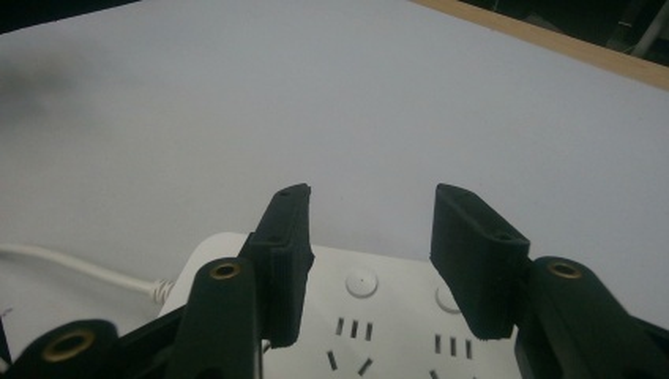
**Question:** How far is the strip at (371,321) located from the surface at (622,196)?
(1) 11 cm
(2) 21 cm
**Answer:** (2)

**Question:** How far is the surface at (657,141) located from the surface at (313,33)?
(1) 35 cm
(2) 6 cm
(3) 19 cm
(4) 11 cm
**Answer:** (1)

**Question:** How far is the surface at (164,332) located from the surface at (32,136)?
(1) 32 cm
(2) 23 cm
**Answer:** (1)

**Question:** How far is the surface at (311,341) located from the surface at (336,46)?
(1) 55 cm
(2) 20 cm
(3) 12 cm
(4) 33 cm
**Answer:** (4)

